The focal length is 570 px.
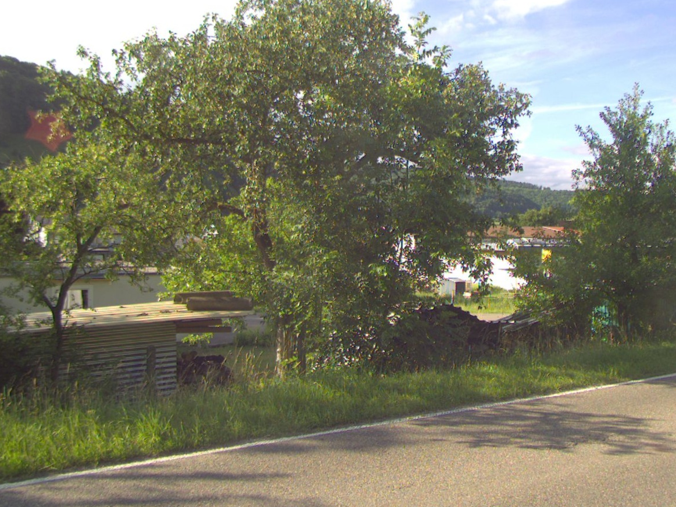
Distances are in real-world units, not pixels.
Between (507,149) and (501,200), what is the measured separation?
2.08 meters

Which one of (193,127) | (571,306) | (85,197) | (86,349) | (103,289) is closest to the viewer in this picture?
(85,197)

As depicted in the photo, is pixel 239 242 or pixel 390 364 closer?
pixel 390 364

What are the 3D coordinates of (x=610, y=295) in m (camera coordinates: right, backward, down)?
(5.73, -12.27, 0.85)

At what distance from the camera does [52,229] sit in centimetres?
716

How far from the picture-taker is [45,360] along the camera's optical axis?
6591 mm

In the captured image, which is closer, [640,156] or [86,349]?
[86,349]

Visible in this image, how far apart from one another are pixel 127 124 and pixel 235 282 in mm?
4085

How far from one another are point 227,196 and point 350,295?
4246 millimetres

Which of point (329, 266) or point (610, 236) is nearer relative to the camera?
point (329, 266)

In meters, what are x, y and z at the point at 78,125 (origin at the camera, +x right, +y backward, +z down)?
(-4.55, -9.90, -2.14)

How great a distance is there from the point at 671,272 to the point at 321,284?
23.8 ft

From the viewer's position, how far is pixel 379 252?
8954mm

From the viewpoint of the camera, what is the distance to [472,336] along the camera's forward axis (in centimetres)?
1087

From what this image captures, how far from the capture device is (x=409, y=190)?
29.8ft

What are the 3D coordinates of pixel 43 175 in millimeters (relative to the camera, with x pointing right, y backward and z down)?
(-2735, -5228, -690)

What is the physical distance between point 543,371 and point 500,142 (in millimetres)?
5507

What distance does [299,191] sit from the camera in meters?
8.67

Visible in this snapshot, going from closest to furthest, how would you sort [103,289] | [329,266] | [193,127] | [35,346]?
1. [35,346]
2. [329,266]
3. [193,127]
4. [103,289]

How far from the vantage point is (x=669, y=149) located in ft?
41.7

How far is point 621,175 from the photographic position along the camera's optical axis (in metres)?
13.1

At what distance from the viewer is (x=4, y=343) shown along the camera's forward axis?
6.31 metres

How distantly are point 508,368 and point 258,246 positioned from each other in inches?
233
